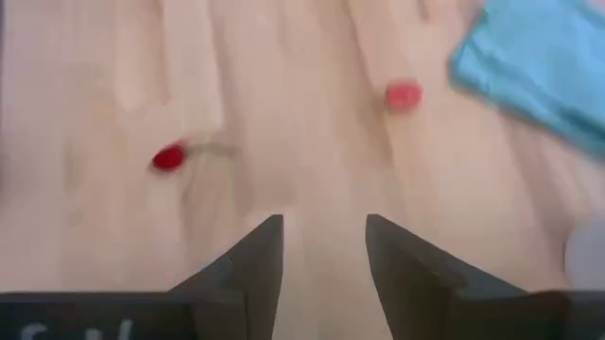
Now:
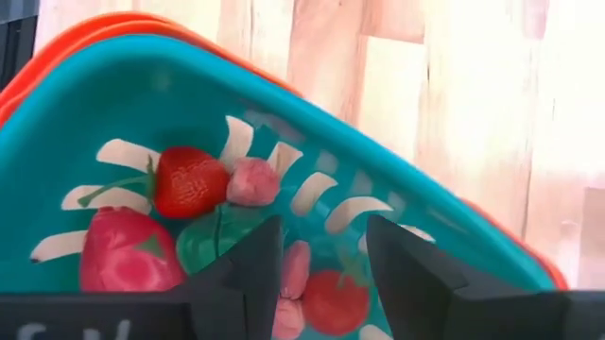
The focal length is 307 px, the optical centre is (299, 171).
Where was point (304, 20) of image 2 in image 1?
[191, 220]
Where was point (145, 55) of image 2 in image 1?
out of view
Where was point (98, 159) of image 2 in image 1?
out of view
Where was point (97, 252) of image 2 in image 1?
out of view
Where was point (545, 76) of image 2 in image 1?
[408, 191]
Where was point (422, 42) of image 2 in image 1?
[291, 202]
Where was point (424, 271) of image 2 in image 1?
on the gripper
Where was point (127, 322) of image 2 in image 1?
on the gripper
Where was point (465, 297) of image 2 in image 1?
on the gripper
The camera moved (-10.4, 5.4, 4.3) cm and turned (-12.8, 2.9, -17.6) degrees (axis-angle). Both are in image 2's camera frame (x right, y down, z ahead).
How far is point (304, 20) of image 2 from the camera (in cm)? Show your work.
Same point in image 1: (191, 220)
Lens distortion: small
With the camera's turn undone = (191, 220) rotated by (12.8, -2.9, 17.6) degrees = (174, 114)
Parallax in x = 174 - 304 = -130 px
Pixels from centre = 174 - 299 = -125 px
Depth = (focal length × move right - pixels from centre × move ahead) / parallax = (307 × (-10.4) - (-125) × 4.3) / (-130) = (-3192.8 - (-537.5)) / (-130) = -2655.3 / (-130) = 20.4 cm
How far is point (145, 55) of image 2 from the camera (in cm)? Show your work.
Same point in image 1: out of view, so can't triangulate
Depth by eye ≈ 9.8 cm
